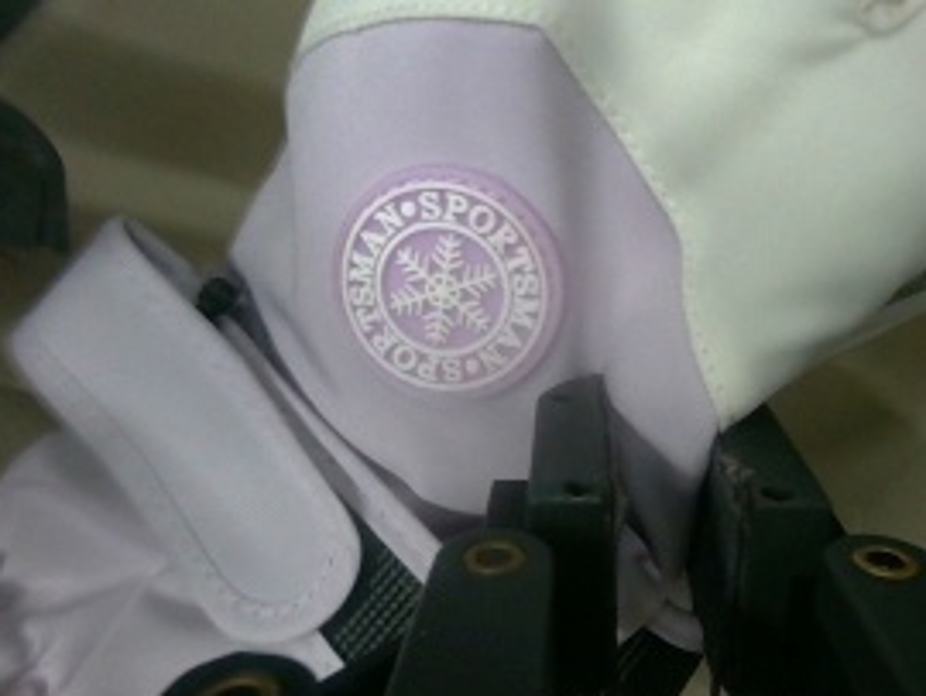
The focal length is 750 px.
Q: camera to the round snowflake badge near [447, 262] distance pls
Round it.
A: 8 centimetres
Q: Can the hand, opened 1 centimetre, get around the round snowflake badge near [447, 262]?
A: no
